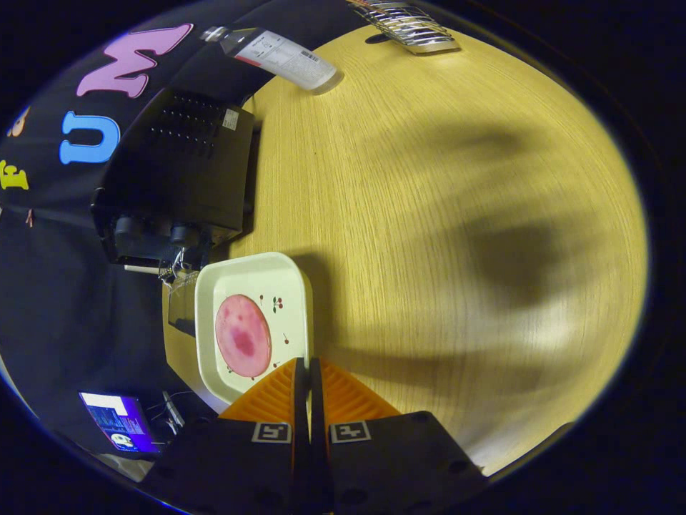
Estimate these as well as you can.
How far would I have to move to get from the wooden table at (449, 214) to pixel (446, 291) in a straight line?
5.2 centimeters.
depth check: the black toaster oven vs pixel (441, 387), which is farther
The black toaster oven.
